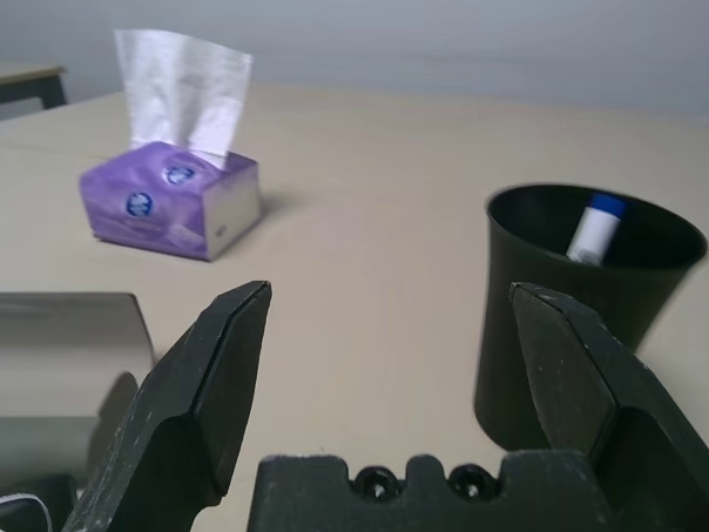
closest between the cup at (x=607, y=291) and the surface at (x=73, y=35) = the cup at (x=607, y=291)
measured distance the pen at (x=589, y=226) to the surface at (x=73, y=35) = 77.3 in
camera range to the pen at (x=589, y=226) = 8.5 in
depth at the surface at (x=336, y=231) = 17.3 in
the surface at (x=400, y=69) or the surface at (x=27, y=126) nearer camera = the surface at (x=27, y=126)
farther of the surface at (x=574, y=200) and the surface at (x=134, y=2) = the surface at (x=134, y=2)
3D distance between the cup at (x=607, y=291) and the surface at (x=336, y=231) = 11.6 in
